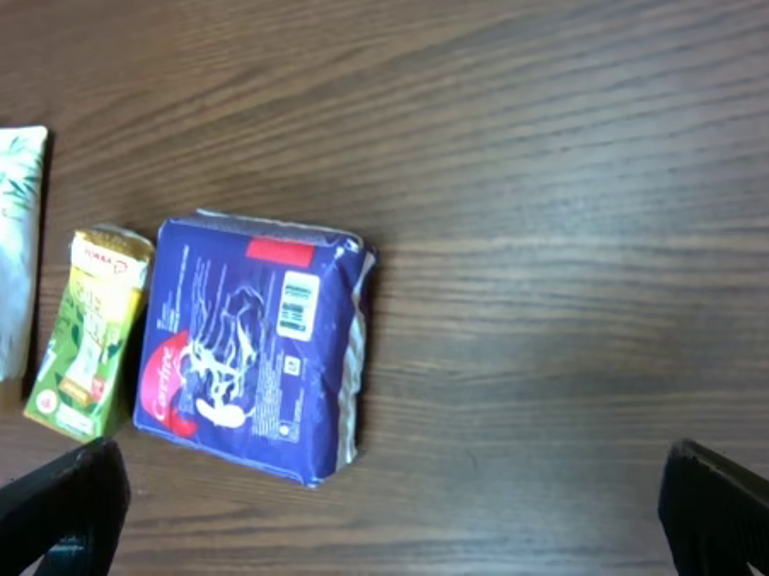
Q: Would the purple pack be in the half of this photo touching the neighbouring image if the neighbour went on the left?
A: yes
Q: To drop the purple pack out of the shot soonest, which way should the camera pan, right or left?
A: right
